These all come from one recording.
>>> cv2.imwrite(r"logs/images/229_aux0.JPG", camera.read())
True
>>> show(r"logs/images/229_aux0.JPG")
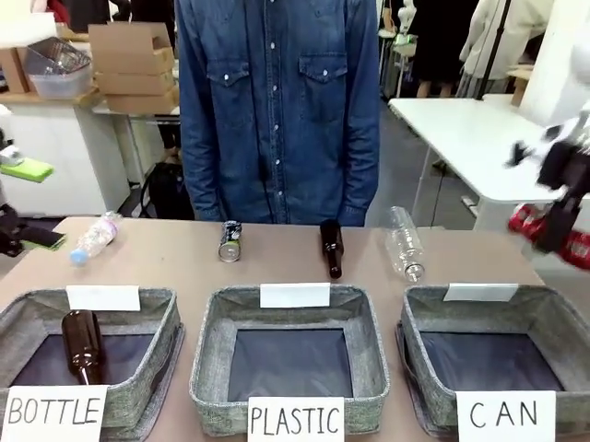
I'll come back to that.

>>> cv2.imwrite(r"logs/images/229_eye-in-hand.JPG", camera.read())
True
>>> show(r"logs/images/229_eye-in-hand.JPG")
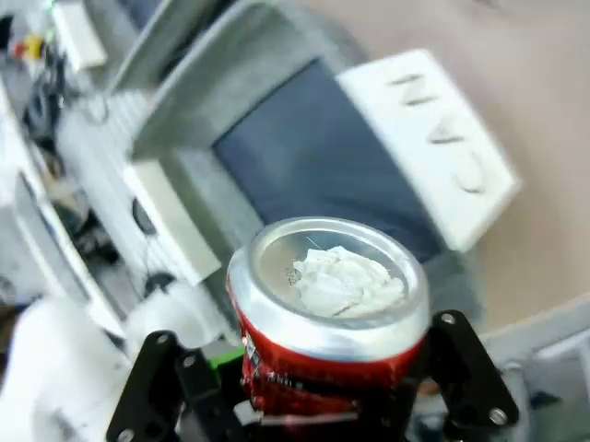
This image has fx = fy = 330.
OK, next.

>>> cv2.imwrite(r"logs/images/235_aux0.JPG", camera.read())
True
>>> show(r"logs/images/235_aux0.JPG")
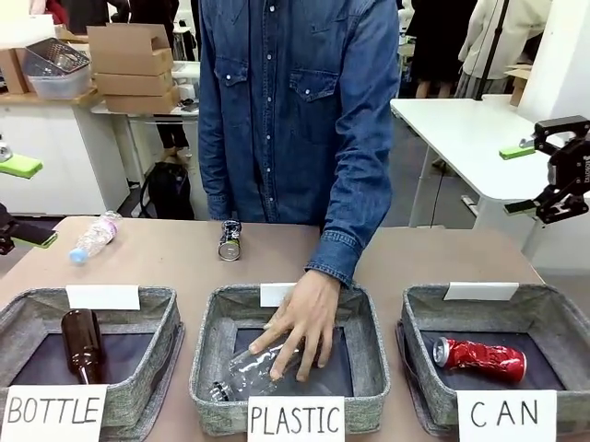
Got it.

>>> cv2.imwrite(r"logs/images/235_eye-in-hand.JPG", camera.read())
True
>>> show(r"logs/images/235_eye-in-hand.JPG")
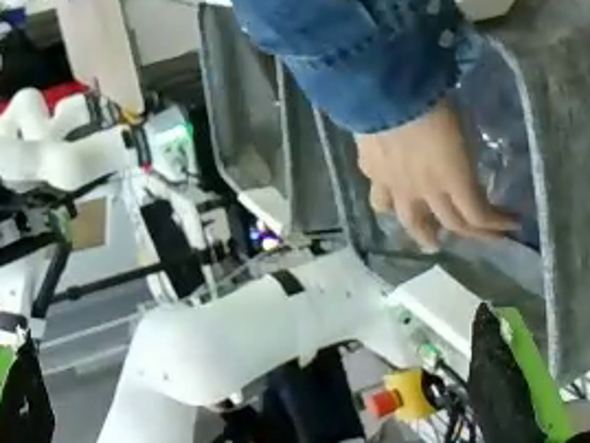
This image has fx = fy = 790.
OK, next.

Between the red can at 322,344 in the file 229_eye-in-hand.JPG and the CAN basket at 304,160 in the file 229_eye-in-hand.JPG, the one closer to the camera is the red can.
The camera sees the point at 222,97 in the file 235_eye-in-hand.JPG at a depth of 0.939 m.
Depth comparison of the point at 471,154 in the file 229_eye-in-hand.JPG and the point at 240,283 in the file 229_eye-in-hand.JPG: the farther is the point at 471,154 in the file 229_eye-in-hand.JPG.
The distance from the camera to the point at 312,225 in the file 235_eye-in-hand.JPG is 0.749 m.
